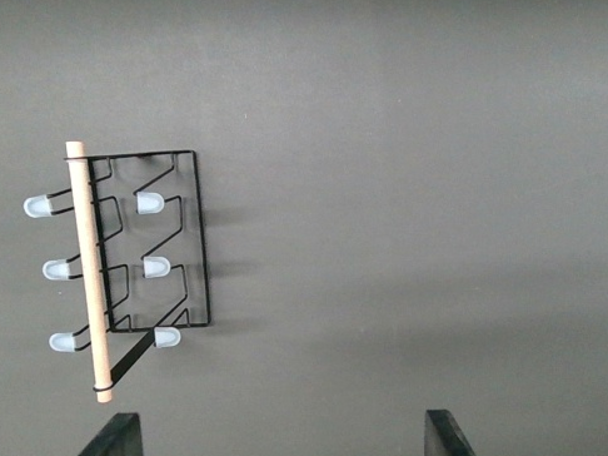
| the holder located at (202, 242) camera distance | 62.2 cm |
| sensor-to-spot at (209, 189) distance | 61.3 cm |
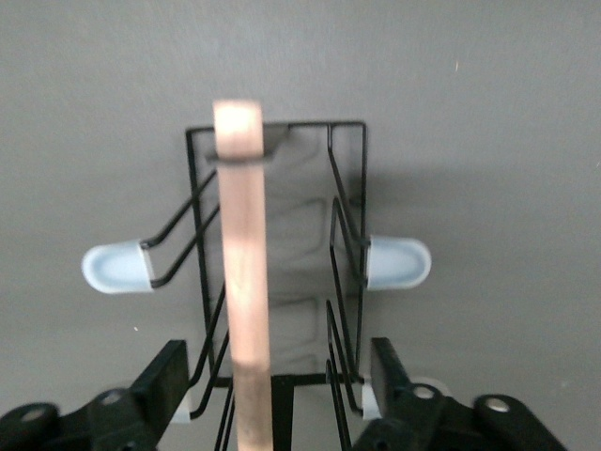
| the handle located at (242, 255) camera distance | 11.2 cm |
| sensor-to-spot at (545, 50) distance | 25.7 cm |
